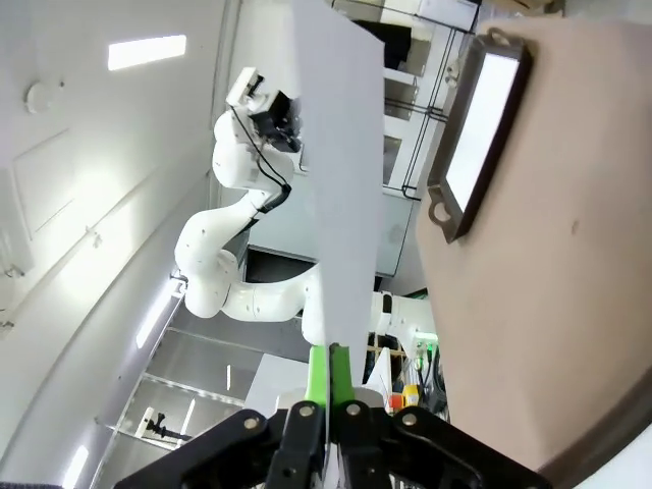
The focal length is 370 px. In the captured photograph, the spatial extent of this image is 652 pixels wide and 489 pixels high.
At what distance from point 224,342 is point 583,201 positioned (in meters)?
4.218

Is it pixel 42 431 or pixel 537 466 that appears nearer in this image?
pixel 537 466

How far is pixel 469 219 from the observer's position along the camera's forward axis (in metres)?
0.608

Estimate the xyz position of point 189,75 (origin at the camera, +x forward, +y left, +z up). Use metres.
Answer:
(3.183, 1.378, 1.797)

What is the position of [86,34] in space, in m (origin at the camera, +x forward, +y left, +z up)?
(1.538, 1.431, 1.313)

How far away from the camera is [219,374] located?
3.809 m

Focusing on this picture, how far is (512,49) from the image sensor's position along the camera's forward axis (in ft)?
1.678

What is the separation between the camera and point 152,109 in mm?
2681

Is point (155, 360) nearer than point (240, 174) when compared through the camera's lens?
No

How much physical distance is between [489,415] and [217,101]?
449.2 cm

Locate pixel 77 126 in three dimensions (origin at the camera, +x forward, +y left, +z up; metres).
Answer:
(1.788, 1.538, 0.795)

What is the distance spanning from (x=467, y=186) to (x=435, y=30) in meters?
3.982

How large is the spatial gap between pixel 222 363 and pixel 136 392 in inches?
42.05

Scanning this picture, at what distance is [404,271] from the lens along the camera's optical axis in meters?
4.734

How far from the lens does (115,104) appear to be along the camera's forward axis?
212.9 centimetres

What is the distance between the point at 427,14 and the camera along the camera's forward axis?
3.389m

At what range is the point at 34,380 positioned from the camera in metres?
1.651

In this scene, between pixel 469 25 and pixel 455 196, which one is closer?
pixel 455 196

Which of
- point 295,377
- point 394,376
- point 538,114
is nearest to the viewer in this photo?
point 538,114

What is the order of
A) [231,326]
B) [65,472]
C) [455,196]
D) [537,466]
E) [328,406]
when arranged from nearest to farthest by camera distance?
[328,406] < [537,466] < [455,196] < [65,472] < [231,326]

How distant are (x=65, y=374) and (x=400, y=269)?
4.154 meters

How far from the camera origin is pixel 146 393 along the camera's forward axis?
3.230 m

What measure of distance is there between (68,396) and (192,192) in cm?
266.2
